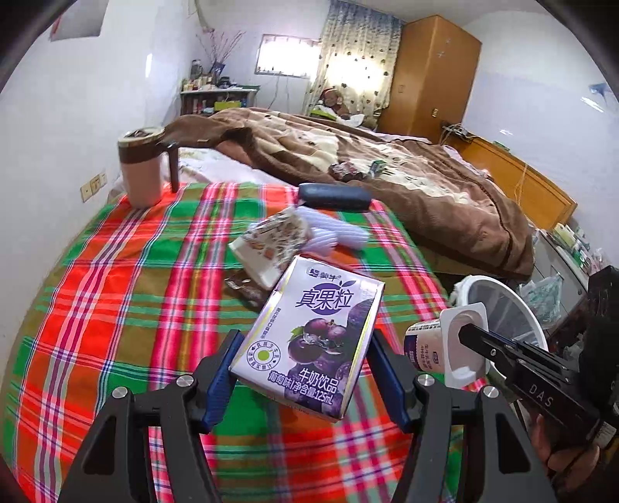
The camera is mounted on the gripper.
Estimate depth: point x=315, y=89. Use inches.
77.0
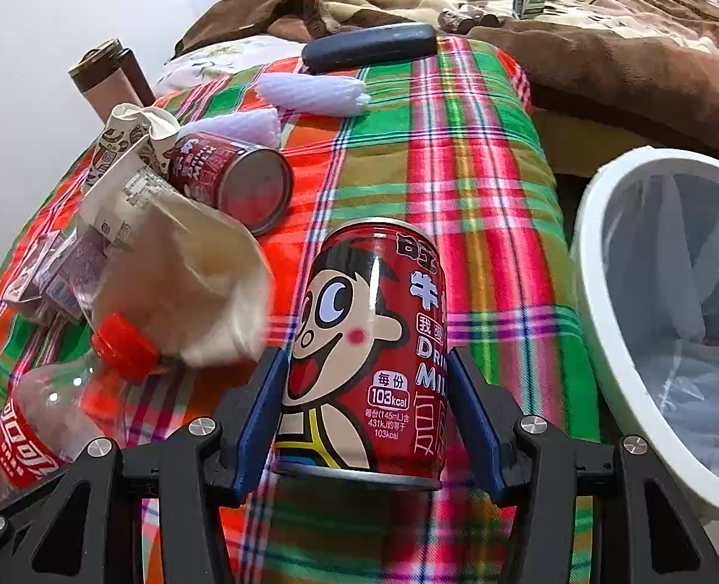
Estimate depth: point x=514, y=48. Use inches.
16.9
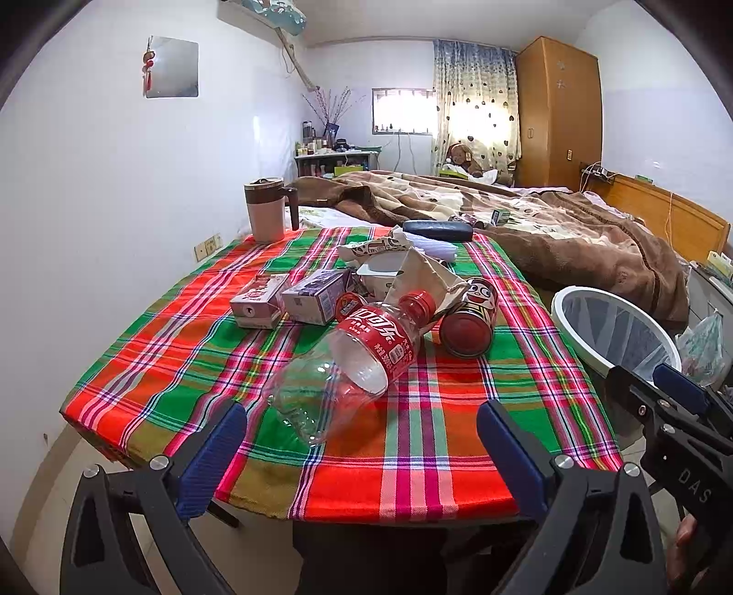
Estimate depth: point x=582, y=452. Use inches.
5.9
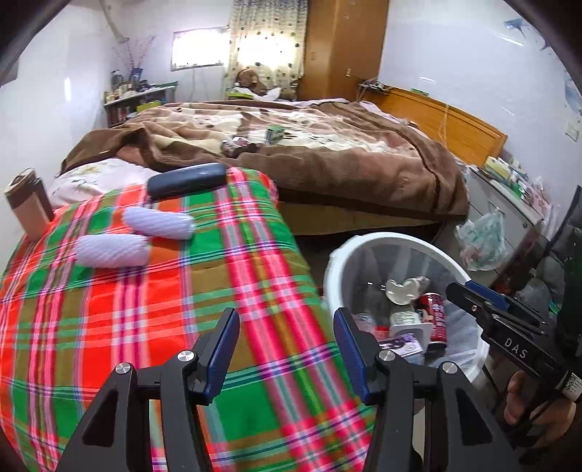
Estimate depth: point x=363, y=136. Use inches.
39.4
